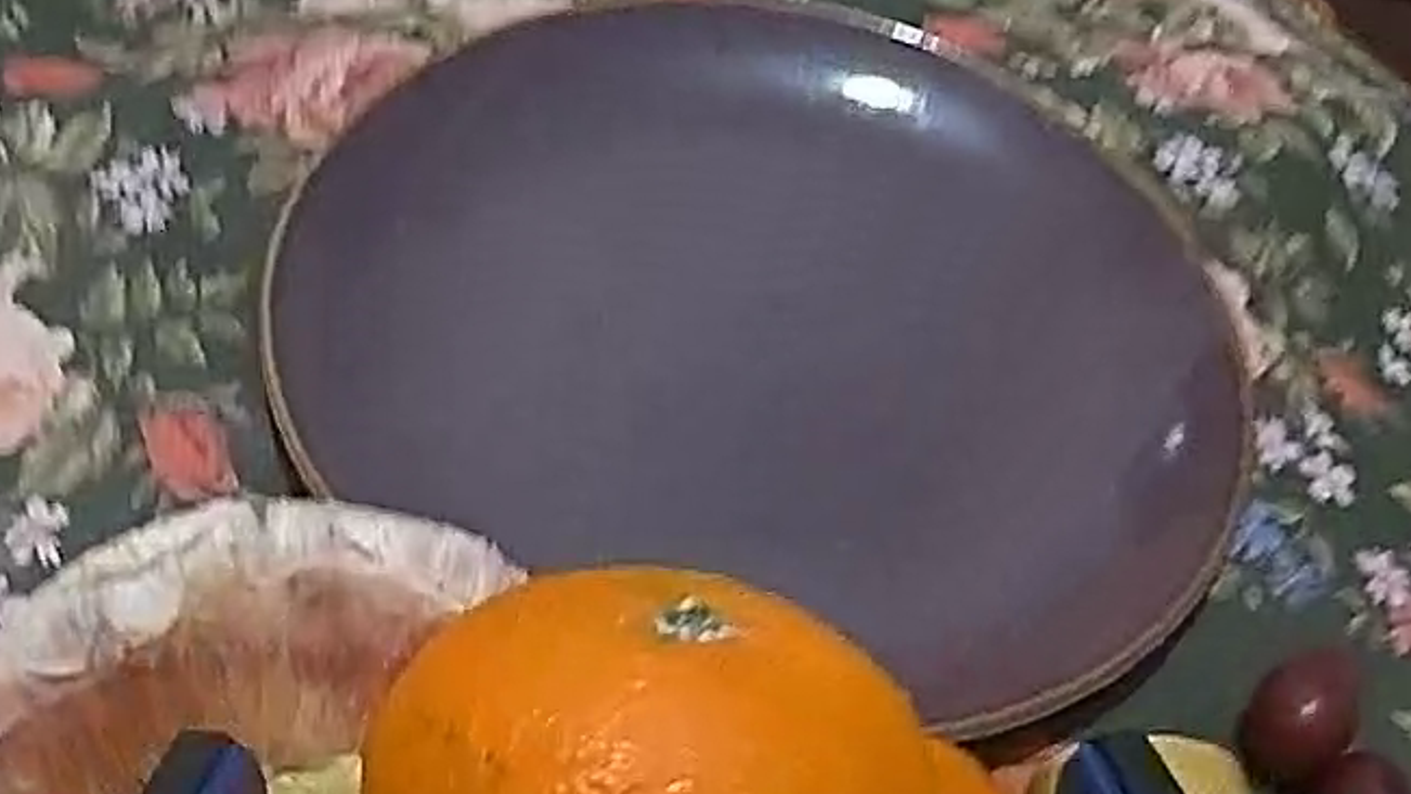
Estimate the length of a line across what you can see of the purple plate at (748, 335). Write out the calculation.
True size ≈ 19.4 cm
Opposite edges: (327, 152), (1245, 507)
Size in pixels = √((1245 - 327)² + (507 - 152)²) = 984 px
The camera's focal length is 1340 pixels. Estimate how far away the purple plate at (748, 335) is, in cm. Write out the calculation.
Depth = focal length × true size / size in pixels = 1340 × 19.4 / 984 = 26.4 cm
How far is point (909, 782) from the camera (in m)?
0.138
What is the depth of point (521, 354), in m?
0.252
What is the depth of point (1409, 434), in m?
0.282
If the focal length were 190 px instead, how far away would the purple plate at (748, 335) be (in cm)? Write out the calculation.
Depth = focal length × true size / size in pixels = 190 × 19.4 / 984 = 3.7 cm
